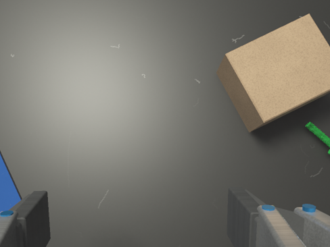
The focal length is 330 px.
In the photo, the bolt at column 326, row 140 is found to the right of the gripper.
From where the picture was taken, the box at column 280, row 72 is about 215 millimeters away.
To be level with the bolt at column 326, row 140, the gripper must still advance 86 millimeters.
